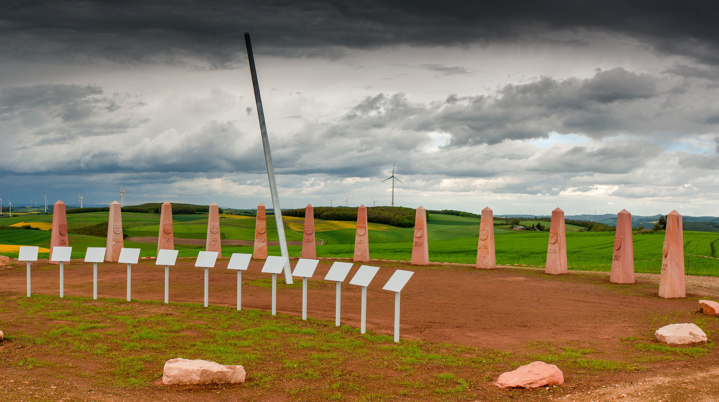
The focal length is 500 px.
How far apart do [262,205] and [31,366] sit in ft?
57.6

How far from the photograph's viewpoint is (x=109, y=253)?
915 inches

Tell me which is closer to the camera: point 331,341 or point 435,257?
point 331,341

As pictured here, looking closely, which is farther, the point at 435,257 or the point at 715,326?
the point at 435,257

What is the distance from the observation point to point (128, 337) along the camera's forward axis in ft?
32.7

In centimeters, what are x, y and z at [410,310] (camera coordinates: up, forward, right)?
(-300, 1388, 139)

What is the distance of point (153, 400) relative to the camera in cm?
675

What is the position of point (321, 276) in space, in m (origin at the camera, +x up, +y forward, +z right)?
(-3.04, 20.27, -1.56)

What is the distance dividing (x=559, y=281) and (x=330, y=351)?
13.1m

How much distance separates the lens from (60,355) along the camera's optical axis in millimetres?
8686

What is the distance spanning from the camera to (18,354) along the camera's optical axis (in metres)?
8.61

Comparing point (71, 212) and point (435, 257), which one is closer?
point (435, 257)

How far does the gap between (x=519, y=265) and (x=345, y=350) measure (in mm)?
17680

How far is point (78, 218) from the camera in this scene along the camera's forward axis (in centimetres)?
5486

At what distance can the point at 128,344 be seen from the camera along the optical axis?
9432 mm

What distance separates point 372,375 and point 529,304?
8524mm

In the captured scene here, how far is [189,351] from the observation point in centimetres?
913

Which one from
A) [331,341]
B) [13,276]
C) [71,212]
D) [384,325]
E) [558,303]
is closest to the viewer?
[331,341]

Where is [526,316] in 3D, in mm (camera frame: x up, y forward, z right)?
(-3054, 13504, 4416)

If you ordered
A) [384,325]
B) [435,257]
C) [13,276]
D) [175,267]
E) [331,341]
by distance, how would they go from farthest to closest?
1. [435,257]
2. [175,267]
3. [13,276]
4. [384,325]
5. [331,341]

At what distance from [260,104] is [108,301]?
787 cm

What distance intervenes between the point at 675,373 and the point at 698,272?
17.1 meters

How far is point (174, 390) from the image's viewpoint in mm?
7158
